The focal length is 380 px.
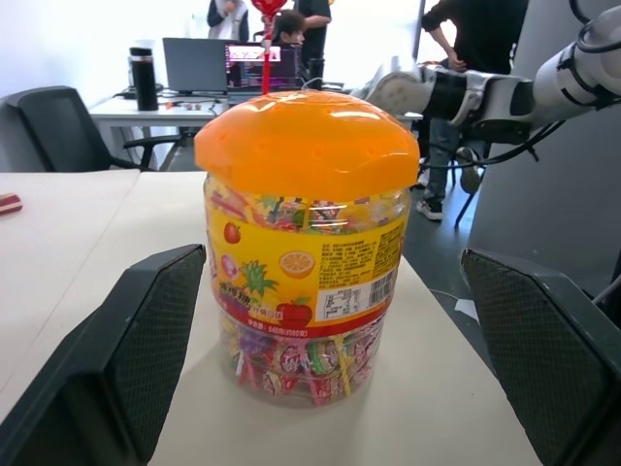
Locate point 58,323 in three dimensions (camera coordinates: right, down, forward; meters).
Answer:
(-0.234, 0.083, 0.353)

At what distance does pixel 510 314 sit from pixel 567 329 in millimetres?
16

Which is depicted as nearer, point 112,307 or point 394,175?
point 112,307

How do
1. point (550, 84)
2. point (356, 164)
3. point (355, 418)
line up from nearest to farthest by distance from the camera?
point (356, 164)
point (355, 418)
point (550, 84)

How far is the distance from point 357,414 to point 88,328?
249mm

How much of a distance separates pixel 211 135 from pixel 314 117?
0.202 feet

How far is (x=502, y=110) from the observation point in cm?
41.5

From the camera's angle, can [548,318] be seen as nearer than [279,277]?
Yes

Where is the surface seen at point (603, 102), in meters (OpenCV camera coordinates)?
(0.269, -0.122, 0.348)

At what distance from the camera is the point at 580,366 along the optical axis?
0.197 feet

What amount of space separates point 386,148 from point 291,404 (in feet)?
0.61

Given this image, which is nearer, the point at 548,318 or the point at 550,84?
the point at 548,318

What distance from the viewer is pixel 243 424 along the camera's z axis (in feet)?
0.86

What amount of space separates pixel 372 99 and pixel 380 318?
278 millimetres

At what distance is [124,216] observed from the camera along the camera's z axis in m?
0.56

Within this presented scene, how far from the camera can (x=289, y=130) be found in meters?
0.20

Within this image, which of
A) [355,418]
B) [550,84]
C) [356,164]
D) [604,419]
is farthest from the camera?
[550,84]

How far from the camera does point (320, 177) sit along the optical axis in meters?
0.19

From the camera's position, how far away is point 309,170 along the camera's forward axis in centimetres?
18.9

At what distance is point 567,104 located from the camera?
36.9cm

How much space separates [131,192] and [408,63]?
0.48 metres

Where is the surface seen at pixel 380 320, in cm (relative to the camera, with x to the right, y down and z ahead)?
(4.7, 5.7, 25.4)

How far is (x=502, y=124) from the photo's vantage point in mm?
421
